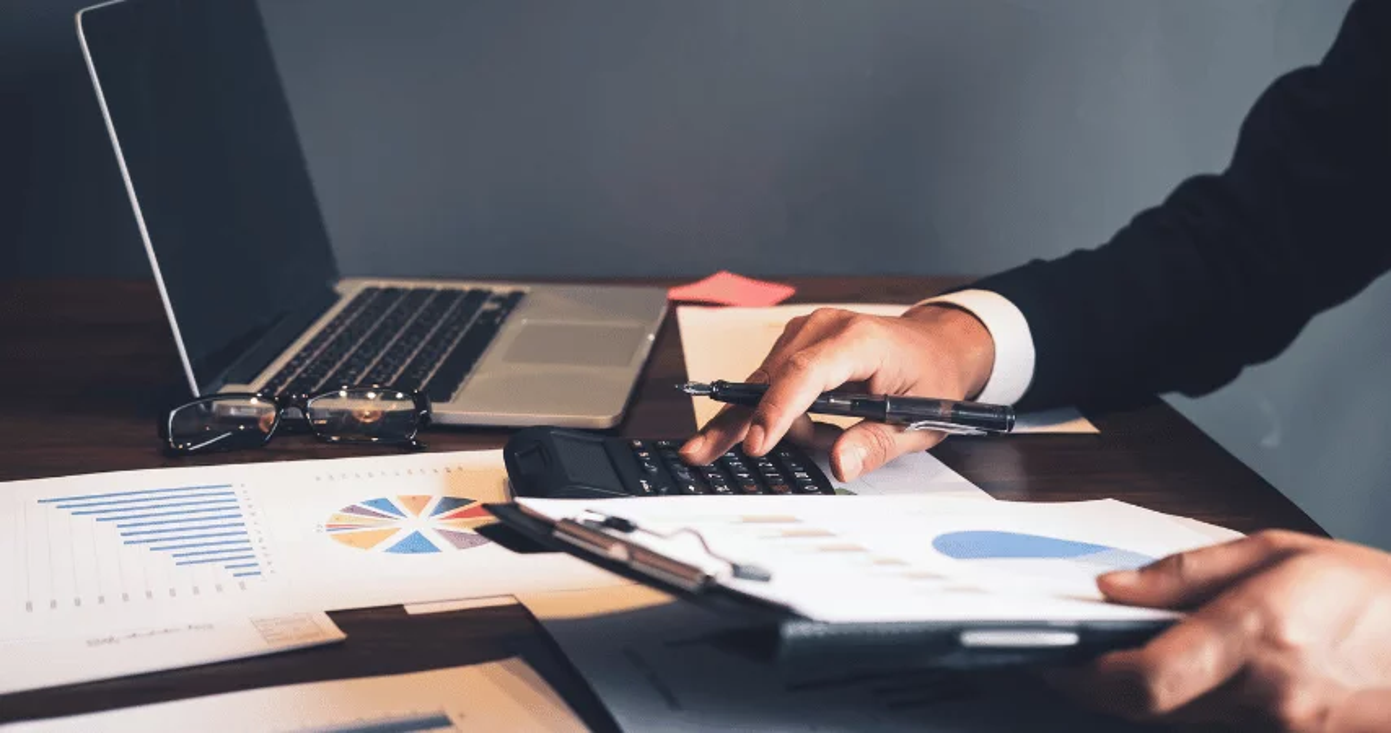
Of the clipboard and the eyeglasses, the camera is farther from the eyeglasses.
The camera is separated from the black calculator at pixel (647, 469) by 90.0 centimeters.
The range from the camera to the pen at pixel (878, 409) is 92.6 centimeters.
